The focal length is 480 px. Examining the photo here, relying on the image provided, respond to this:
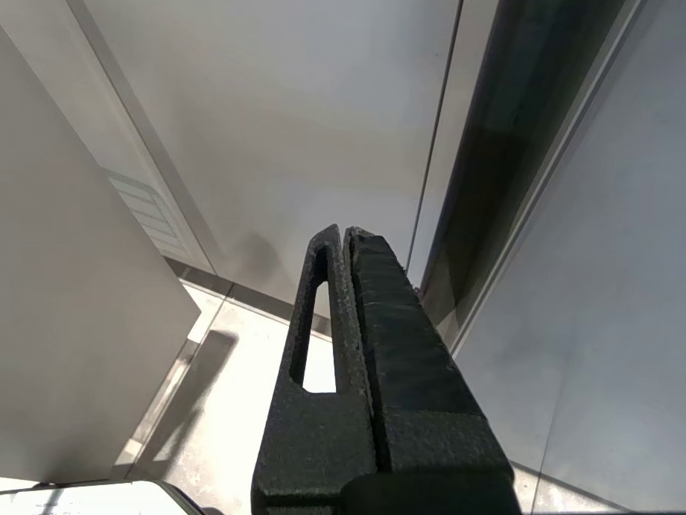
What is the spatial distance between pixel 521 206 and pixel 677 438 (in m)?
0.286

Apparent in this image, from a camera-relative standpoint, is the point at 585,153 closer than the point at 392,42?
Yes

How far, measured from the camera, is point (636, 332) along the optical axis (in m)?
0.316

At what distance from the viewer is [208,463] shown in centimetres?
75.8

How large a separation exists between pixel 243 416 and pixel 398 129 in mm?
577

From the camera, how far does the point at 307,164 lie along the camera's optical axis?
1.494 feet

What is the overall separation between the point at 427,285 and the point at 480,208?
16.4 centimetres

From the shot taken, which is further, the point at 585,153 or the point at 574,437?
the point at 574,437

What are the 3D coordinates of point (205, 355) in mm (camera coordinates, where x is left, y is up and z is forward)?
(242, -171, 819)

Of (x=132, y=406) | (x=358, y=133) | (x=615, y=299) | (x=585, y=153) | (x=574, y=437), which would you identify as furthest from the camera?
(x=132, y=406)

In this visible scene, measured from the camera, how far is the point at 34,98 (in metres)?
0.366

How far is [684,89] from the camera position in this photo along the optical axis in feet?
0.600

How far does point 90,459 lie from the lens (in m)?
0.601

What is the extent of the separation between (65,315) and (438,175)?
1.286 feet

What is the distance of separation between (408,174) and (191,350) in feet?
1.893

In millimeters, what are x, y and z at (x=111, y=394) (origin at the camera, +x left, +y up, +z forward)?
(303, -179, 600)

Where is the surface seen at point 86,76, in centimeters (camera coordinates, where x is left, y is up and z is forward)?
(25.7, 18.1, 45.9)

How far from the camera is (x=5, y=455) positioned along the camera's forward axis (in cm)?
44.8

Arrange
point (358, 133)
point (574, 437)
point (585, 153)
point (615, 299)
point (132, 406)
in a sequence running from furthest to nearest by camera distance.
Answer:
1. point (132, 406)
2. point (574, 437)
3. point (358, 133)
4. point (615, 299)
5. point (585, 153)

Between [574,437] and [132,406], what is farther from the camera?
[132,406]

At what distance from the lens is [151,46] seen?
0.393 metres

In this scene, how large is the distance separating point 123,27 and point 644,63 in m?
0.378

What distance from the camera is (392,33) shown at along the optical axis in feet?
1.026
